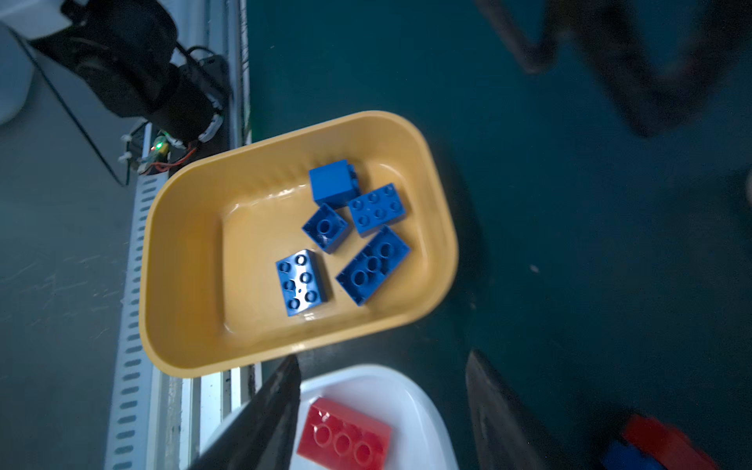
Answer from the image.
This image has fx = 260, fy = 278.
Q1. Which is the shorter object by length in real life, the blue brick at 374,263 or the orange plate at 233,208?
Options: the blue brick | the orange plate
A1. the blue brick

Q2. The blue brick at 374,263 is the destination. Which way should the orange plate at 233,208 be pushed: left or right?
Options: left | right
A2. right

Q3. Answer farther or closer: relative to the camera, which way must the red block at 343,439 move to reach the orange plate at 233,208?
Options: farther | closer
A3. farther

Q4. To bring the blue brick at 374,263 over to the red block at 343,439, does the robot need to move it down or up in the image?
Options: up | down
A4. down

Q5. Measured from the orange plate at 233,208, is the red block at 343,439 up or down in the camera frame?
Options: up | down
A5. down

